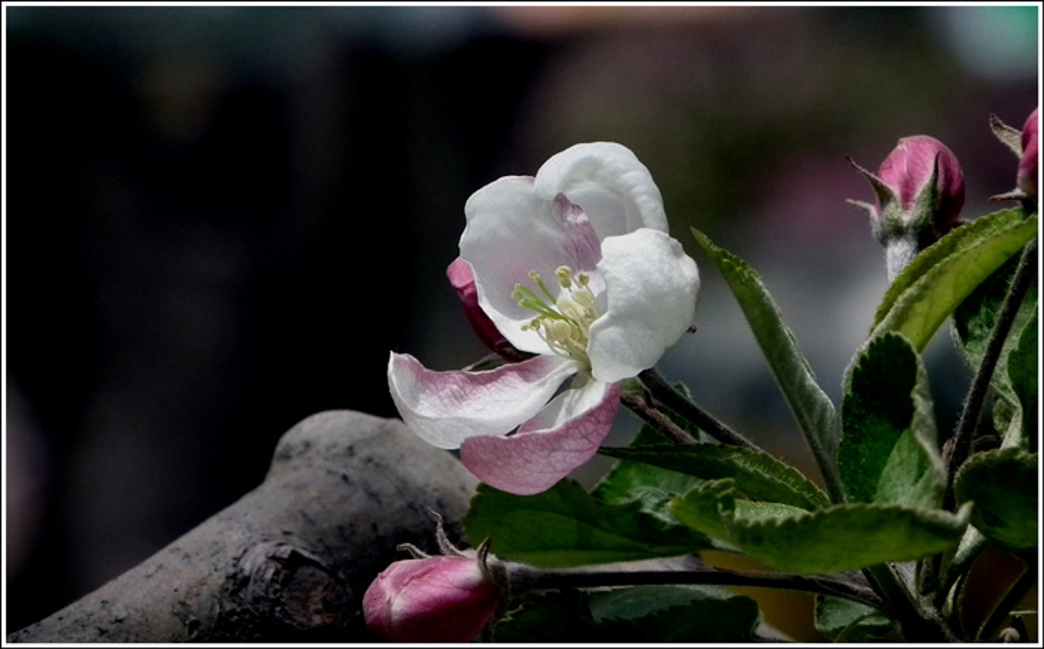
For this image, determine the depth of the flower stem located at 686,576. Give it in millimeters. A rough figure will do. Digits only. -> 209
wondering how long the apple blossom flower located at 555,312 is
Give it in millimeters. A rough figure will do. Digits only. -> 45
Guess the length of the flower stem located at 686,576. Give it in millimeters. A rough figure will do. Digits only. -> 46
need distance the apple blossom flower located at 555,312 to the white petal located at 472,397
Give it in millimeters. A rough figure will do. Digits only. -> 16
What's farther from the viewpoint: the green leaf located at 819,530 or the white petal located at 472,397? -> white petal
